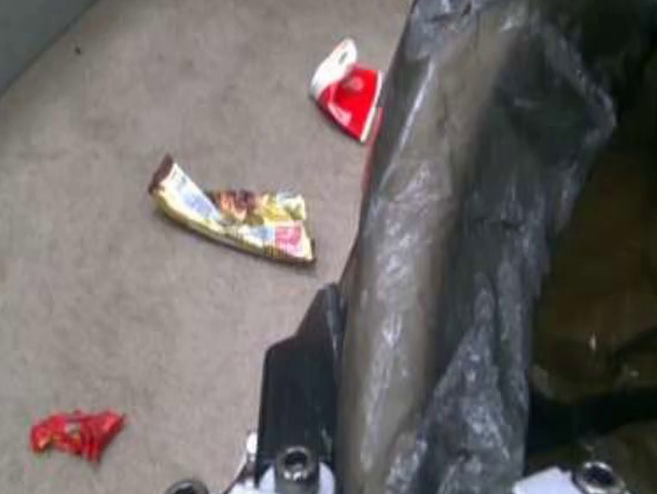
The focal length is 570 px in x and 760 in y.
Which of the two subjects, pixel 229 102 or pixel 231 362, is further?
pixel 229 102

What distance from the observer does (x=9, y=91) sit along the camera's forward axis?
0.745 meters

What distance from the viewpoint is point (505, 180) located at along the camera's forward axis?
127 mm

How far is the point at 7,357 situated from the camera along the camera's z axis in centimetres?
49.6

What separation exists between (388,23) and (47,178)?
2.227ft

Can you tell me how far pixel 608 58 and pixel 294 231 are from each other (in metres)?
0.531

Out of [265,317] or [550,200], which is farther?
[265,317]

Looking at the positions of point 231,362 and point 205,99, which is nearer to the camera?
point 231,362

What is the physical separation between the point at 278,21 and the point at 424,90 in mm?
951

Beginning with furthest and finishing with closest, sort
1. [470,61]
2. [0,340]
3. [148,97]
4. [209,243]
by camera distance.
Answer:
1. [148,97]
2. [209,243]
3. [0,340]
4. [470,61]

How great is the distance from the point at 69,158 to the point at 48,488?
1.152 ft

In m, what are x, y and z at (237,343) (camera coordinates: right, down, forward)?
(-0.093, 0.075, 0.571)

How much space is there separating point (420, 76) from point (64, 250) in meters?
0.558

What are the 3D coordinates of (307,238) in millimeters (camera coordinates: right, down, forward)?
(-26, -5, 660)

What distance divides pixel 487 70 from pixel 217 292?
511mm

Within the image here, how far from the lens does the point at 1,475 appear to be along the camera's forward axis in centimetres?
43.1

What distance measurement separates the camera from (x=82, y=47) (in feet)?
2.781

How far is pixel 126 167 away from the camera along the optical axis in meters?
0.703

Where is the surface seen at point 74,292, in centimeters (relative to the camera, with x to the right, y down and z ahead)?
(-25.7, 3.5, 56.3)

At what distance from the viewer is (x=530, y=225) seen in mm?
128

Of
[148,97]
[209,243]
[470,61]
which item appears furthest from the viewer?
[148,97]

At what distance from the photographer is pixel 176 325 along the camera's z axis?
1.867ft

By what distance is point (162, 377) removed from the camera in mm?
527
